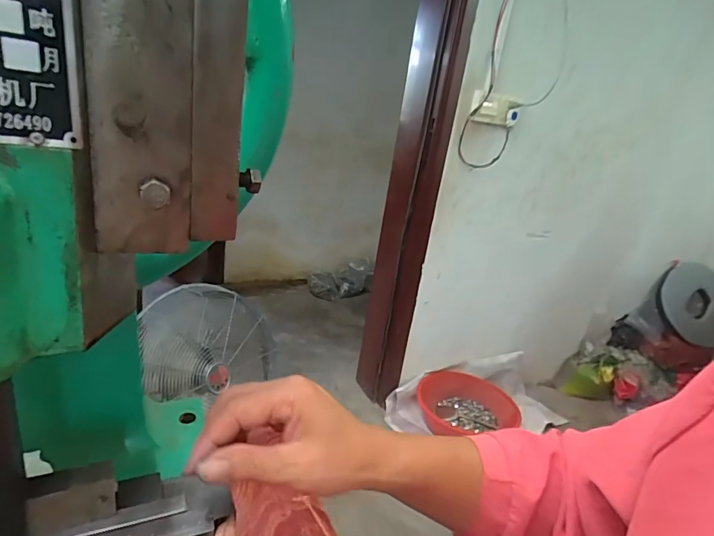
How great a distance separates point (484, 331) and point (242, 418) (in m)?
1.793

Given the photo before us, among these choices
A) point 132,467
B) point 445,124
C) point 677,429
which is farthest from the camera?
point 445,124

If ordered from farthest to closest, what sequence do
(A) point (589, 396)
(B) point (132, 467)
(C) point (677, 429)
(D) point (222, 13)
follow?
(A) point (589, 396) → (B) point (132, 467) → (C) point (677, 429) → (D) point (222, 13)

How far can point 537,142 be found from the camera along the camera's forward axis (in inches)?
60.35

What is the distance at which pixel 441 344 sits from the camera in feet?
6.057

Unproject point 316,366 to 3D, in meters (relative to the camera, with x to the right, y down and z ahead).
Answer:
(-0.188, 0.448, 1.952)

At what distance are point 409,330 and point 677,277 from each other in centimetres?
150.6

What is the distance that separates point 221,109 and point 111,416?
26.1 centimetres

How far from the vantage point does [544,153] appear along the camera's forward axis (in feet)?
5.204

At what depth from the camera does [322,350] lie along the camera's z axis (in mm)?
2112

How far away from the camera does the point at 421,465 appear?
29.7cm

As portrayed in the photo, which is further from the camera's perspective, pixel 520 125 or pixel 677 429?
pixel 520 125

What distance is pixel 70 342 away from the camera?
0.178 m

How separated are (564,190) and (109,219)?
6.005 feet

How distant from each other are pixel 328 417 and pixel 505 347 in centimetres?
188.9

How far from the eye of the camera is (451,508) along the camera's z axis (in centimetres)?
31.8

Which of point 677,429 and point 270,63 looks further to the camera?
point 270,63

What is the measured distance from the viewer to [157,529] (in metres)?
0.223

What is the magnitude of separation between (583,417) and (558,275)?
0.633 metres

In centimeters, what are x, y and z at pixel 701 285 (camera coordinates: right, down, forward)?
(172.3, 9.1, 225.1)

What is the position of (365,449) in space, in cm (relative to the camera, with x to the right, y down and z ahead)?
(0.5, 11.7, 27.7)

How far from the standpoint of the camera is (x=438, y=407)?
174.9cm

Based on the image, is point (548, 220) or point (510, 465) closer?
point (510, 465)
